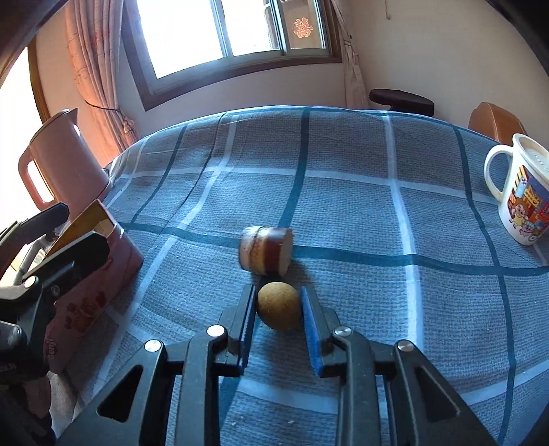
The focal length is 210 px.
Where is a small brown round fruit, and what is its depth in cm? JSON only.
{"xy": [279, 306], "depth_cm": 10.6}
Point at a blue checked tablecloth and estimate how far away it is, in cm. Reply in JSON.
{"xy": [343, 171], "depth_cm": 21.5}
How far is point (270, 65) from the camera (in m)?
1.116
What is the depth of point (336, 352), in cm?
6.9
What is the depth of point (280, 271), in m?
0.135
